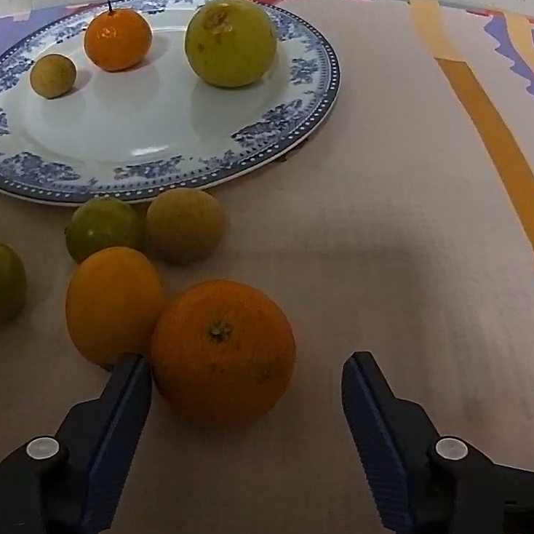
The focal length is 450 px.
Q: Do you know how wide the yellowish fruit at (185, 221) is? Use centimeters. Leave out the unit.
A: 2.9
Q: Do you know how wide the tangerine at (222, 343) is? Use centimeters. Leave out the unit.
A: 4.0
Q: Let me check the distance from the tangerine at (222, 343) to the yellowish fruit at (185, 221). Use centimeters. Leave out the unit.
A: 5.7
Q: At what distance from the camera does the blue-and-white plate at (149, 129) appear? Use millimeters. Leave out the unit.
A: 216
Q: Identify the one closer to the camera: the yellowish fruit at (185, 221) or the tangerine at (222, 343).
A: tangerine
